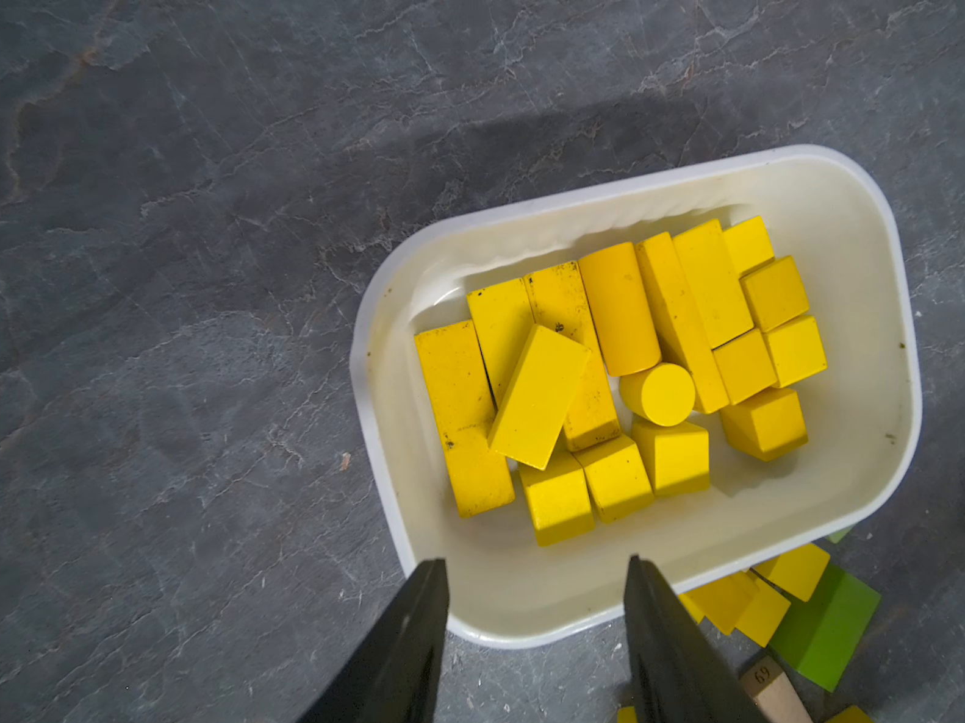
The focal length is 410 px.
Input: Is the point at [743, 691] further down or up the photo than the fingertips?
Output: Down
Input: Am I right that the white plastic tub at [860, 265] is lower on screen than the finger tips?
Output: No
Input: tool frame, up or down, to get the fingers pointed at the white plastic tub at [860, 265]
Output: Up
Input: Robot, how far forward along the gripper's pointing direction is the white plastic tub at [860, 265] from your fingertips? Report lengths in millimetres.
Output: About 134 mm
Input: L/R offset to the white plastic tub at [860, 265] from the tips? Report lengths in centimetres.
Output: Right: 16.0 cm
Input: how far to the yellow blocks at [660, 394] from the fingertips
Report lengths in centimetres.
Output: About 13.1 cm
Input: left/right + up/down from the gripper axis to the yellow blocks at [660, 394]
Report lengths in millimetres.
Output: Right: 64 mm, down: 21 mm
